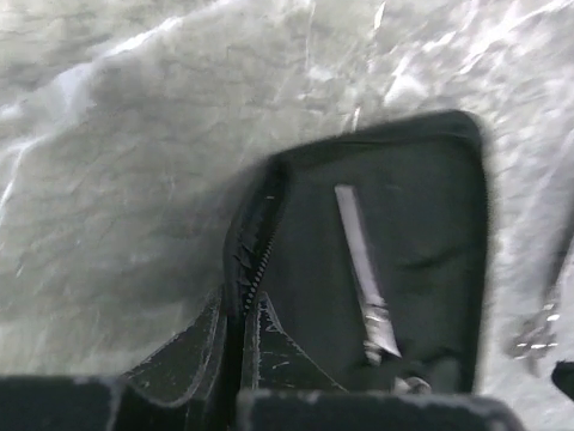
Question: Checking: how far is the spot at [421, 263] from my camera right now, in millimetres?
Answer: 265 millimetres

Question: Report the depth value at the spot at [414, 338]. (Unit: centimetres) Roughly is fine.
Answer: 28 centimetres

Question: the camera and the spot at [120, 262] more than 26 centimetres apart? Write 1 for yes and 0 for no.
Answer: 0

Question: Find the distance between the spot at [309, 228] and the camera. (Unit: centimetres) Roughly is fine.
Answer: 22 centimetres

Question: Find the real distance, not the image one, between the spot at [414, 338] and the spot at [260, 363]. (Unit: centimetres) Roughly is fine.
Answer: 22 centimetres

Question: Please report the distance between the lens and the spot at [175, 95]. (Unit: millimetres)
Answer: 159 millimetres

